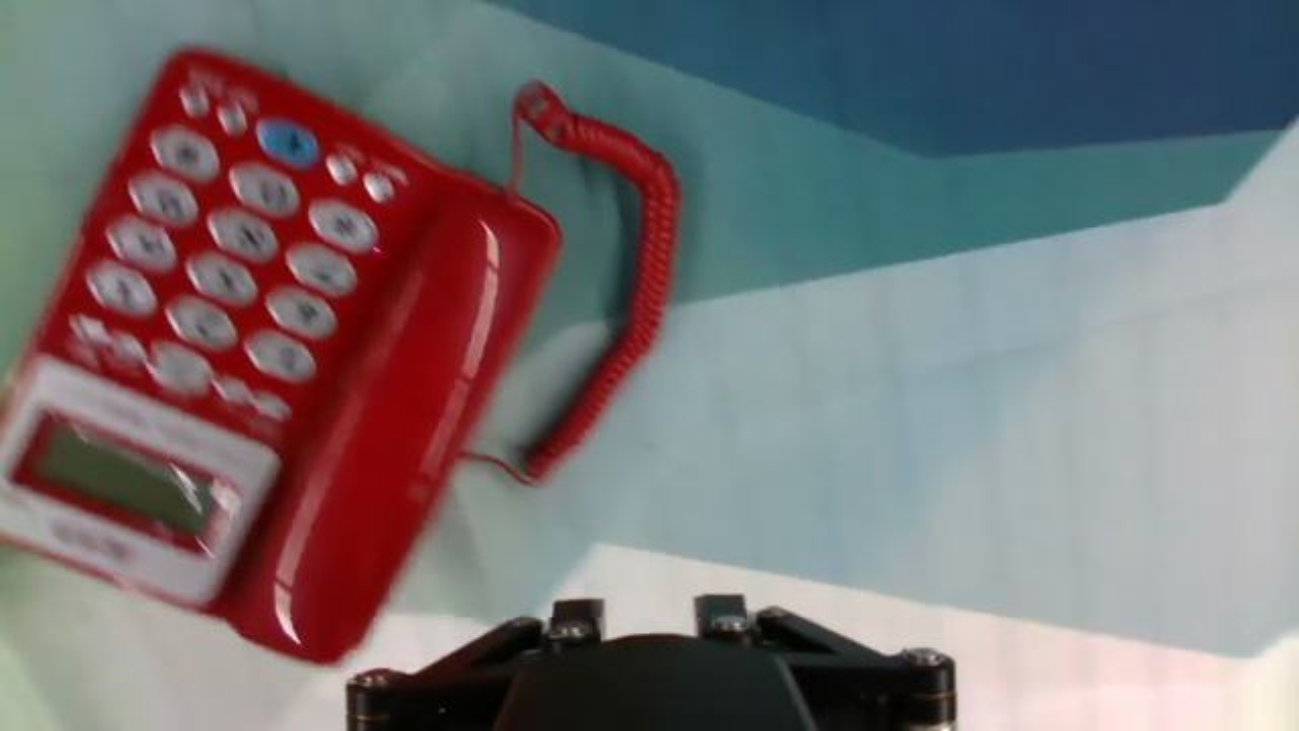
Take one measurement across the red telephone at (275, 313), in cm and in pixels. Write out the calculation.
Physical size ≈ 20.1 cm
Opposite edges: (83, 221), (564, 452)
Size in pixels = sqrt((564 - 83)^2 + (452 - 221)^2) = 534 px
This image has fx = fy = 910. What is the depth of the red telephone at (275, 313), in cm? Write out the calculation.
Distance = focal length * physical size / size in pixels = 910 * 20.1 / 534 = 34.3 cm
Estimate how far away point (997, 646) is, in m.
0.468
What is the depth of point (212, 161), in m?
0.333
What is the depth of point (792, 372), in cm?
41.6
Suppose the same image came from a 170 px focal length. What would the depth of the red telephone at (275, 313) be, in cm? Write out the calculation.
Distance = focal length * physical size / size in pixels = 170 * 20.1 / 534 = 6.4 cm
